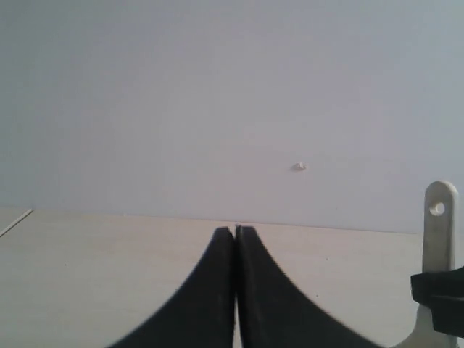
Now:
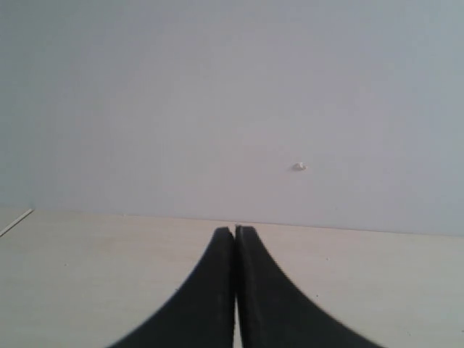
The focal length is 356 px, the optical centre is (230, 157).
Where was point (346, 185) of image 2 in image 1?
[346, 185]
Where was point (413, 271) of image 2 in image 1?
[413, 271]
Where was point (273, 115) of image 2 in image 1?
[273, 115]
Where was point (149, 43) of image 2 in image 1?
[149, 43]
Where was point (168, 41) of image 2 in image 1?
[168, 41]
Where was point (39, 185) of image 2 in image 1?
[39, 185]
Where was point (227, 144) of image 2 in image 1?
[227, 144]
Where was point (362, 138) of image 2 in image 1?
[362, 138]
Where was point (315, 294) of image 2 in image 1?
[315, 294]
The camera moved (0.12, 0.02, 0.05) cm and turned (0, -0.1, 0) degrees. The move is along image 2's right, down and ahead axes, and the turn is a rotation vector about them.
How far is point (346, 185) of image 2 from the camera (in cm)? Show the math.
Match in image 1: (346, 185)
Lens distortion: small
Corrected for the turn = (346, 185) rotated by (0, 0.1, 0) degrees = (347, 185)
Parallax in x = 347 - 346 = 1 px, too small to triangulate
Depth ≈ 66.1 cm
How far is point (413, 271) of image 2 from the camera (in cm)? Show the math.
Match in image 1: (413, 271)
Lens distortion: small
Corrected for the turn = (413, 271) rotated by (0, 0.1, 0) degrees = (414, 271)
Parallax in x = 414 - 413 = 1 px, too small to triangulate
Depth ≈ 57.7 cm
